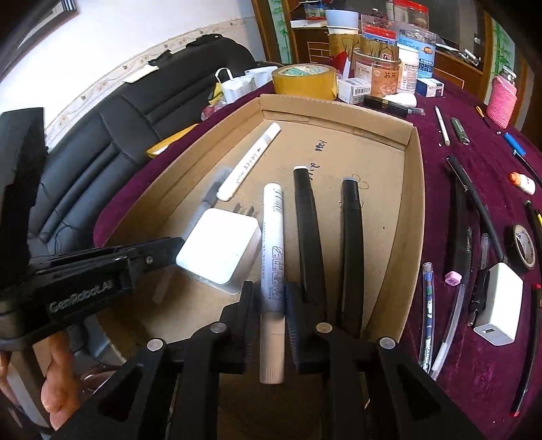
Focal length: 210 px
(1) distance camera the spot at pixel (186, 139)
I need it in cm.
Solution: around 28.3 centimetres
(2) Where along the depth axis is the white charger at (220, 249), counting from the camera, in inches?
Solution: around 5.2 inches
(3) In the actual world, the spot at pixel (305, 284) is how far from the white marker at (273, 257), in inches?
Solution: around 1.1 inches
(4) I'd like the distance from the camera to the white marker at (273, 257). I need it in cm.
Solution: around 13.3 centimetres
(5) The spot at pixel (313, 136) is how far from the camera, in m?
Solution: around 0.224 metres
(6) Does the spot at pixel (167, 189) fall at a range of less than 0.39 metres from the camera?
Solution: yes
